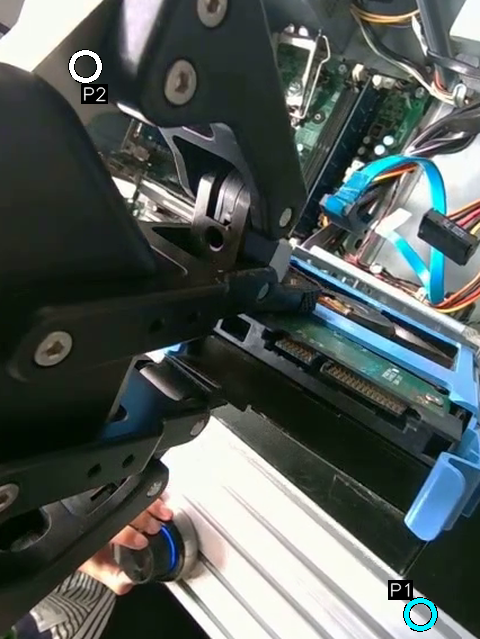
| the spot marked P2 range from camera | 6.3 cm. |
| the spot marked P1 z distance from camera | 34.7 cm. |
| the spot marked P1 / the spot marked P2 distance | 42.1 cm. |
